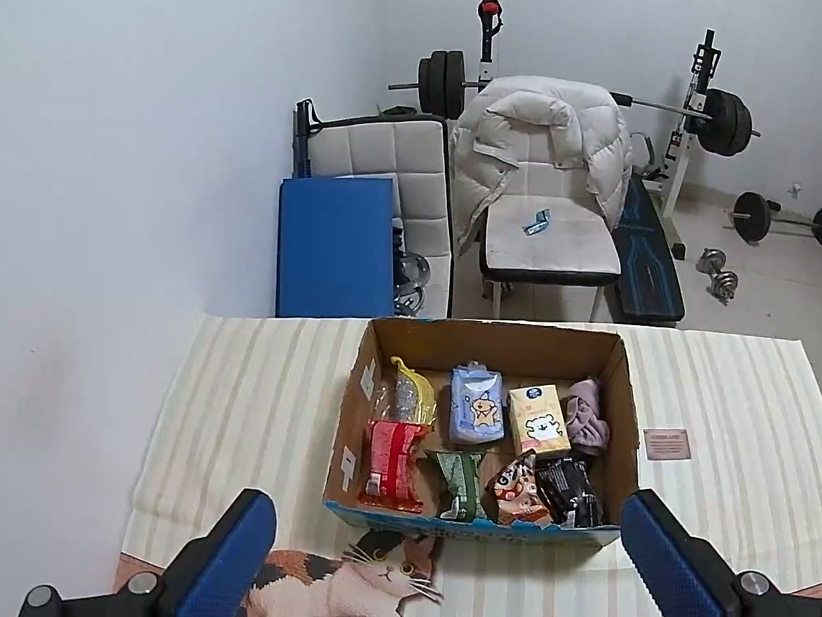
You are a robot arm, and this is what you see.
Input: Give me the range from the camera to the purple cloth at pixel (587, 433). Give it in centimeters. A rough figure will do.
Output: 51 centimeters
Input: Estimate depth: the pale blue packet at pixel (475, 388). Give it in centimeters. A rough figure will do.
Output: 57 centimeters
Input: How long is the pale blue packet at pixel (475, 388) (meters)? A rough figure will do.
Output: 0.11 meters
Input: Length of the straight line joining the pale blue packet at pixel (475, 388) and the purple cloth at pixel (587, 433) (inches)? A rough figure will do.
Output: 6 inches
